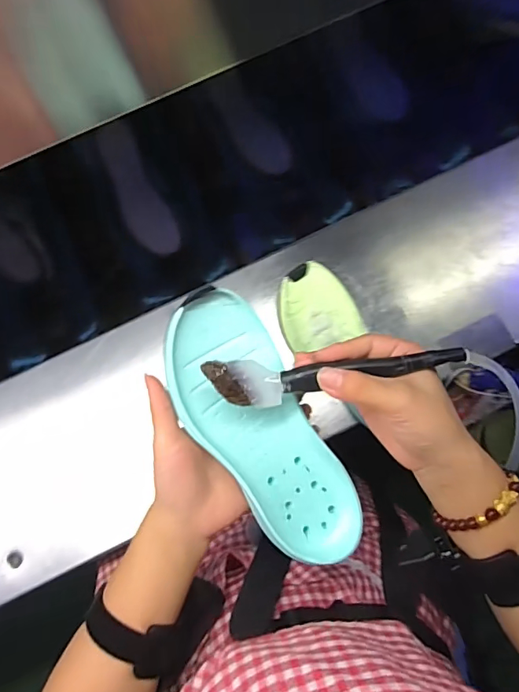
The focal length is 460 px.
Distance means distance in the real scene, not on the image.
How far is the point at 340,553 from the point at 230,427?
0.385ft

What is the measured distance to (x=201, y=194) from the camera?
2.166 feet

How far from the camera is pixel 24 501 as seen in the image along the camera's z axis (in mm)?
546

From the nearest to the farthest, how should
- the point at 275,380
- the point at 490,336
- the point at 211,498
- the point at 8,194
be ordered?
1. the point at 275,380
2. the point at 211,498
3. the point at 490,336
4. the point at 8,194

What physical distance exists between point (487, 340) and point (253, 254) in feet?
1.106

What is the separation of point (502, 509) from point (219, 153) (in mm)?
570

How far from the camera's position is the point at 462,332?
22.03 inches

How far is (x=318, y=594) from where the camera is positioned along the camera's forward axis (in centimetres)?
40.1

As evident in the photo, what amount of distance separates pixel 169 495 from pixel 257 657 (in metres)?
0.115

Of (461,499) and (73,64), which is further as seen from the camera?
(73,64)

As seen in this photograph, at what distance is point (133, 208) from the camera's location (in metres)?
0.632

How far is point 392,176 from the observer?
691mm

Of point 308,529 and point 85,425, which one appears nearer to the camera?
point 308,529

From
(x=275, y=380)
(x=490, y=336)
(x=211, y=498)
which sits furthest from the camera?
(x=490, y=336)

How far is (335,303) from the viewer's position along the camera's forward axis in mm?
549

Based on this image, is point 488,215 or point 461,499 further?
point 488,215

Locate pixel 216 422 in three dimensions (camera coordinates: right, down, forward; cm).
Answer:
(-3.1, 5.6, 33.6)

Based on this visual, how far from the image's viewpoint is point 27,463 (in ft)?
1.827

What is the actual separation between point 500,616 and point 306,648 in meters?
0.156

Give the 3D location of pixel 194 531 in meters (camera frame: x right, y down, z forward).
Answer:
(-0.047, 0.135, 0.335)

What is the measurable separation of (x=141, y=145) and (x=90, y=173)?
7.9 centimetres

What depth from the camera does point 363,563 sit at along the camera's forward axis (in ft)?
1.427

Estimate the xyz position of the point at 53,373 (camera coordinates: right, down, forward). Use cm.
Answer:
(-25.7, 3.4, 57.3)
